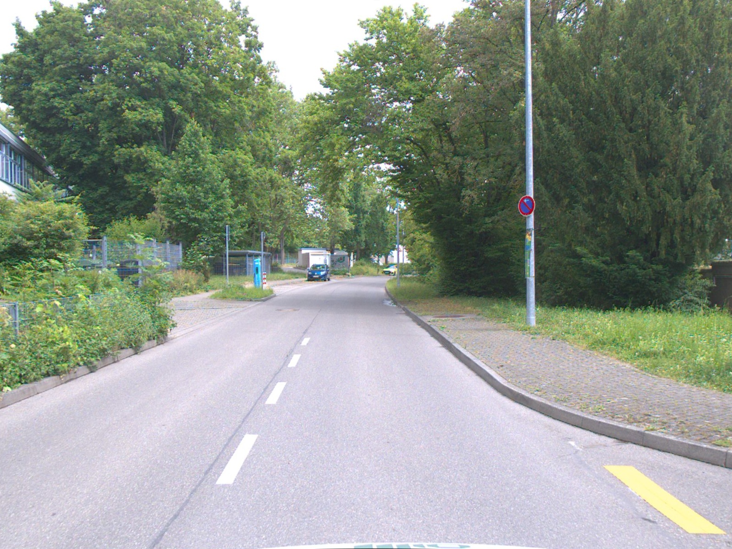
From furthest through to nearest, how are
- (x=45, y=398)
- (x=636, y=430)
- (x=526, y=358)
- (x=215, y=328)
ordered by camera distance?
1. (x=215, y=328)
2. (x=526, y=358)
3. (x=45, y=398)
4. (x=636, y=430)

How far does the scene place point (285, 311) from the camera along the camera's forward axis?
24.6 metres

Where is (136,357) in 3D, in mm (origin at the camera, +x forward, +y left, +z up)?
(12368, 3832, -1313)

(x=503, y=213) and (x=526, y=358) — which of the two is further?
(x=503, y=213)

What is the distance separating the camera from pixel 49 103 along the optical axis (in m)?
49.1

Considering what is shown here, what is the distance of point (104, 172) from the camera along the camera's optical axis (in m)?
51.7

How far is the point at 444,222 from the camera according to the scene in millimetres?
29806

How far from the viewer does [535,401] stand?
830 centimetres

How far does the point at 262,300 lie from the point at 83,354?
20.9 metres

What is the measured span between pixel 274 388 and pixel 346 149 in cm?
1856

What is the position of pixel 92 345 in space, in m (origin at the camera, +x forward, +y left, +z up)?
(10.44, 3.85, -0.95)

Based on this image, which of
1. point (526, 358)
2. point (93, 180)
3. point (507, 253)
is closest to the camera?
point (526, 358)

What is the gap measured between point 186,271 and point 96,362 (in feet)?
90.6

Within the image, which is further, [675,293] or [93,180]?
[93,180]

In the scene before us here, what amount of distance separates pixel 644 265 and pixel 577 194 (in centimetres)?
235

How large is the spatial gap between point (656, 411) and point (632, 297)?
12092 mm

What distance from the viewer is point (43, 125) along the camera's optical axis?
51291mm

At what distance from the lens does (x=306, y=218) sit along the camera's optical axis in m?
76.6

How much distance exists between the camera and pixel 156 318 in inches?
554

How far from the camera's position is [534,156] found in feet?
63.2

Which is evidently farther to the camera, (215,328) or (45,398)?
(215,328)

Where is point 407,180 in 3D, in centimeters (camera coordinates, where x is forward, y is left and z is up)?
(2927, -164, 355)

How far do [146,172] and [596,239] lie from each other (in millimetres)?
45040
